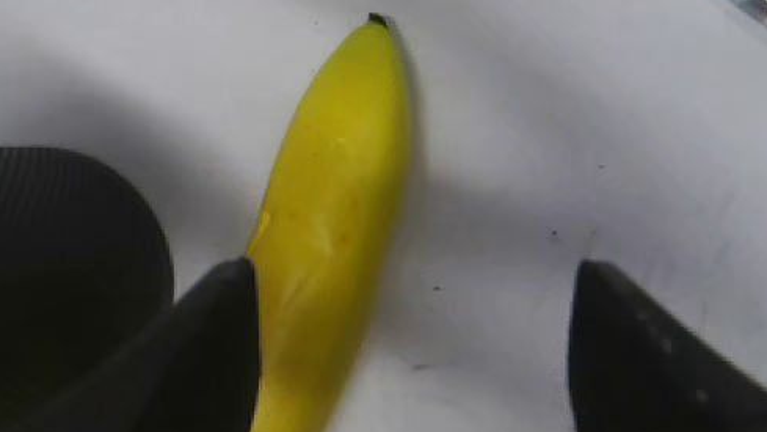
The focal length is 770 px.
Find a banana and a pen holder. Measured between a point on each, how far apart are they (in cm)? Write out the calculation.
Banana: at (339, 186), depth: about 18.6 cm
Pen holder: at (19, 266), depth: about 14.2 cm
Offset across the image: about 5.6 cm
Depth offset = 18.6 - 14.2 = 4.4 cm
Straight-line distance = sqrt(offset across the image^2 + depth offset^2) = sqrt(5.6^2 + 4.4^2) = 7.1 cm
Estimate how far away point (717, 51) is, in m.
0.208
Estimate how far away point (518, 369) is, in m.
0.206
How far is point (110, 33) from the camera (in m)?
0.222
